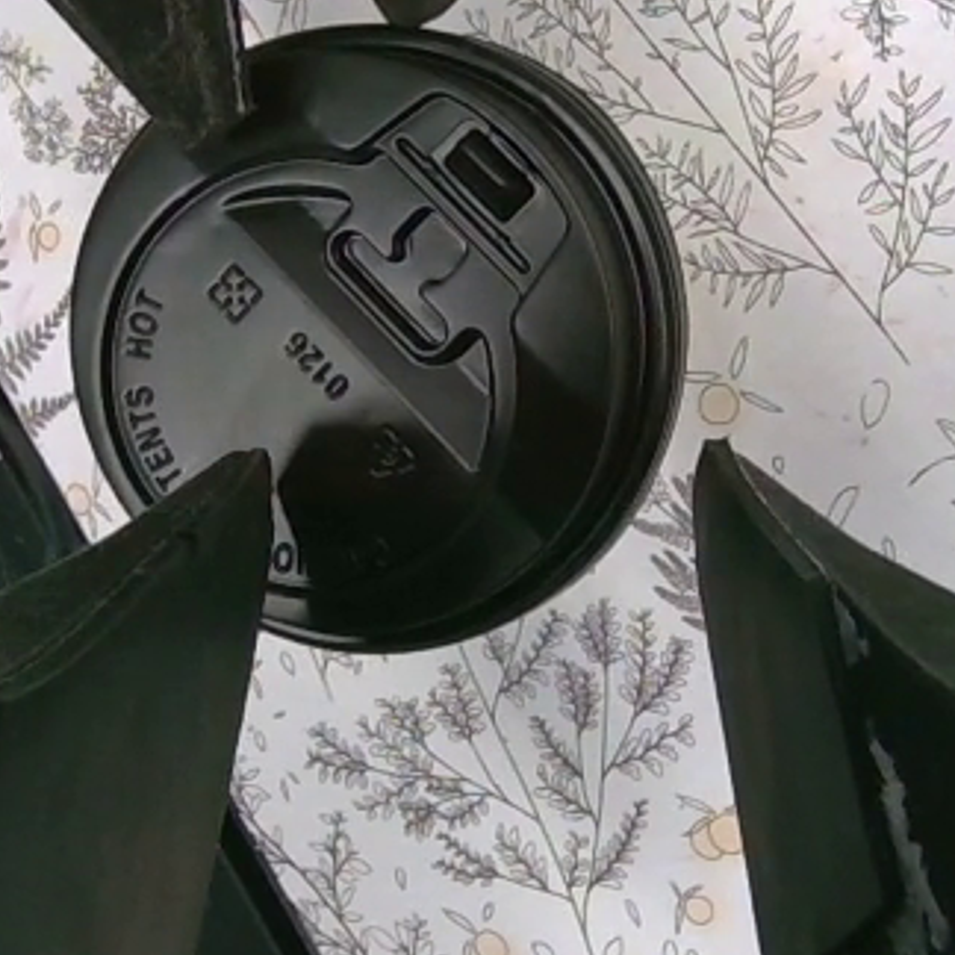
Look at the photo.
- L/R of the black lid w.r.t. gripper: left
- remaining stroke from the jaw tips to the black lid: 1.9 centimetres
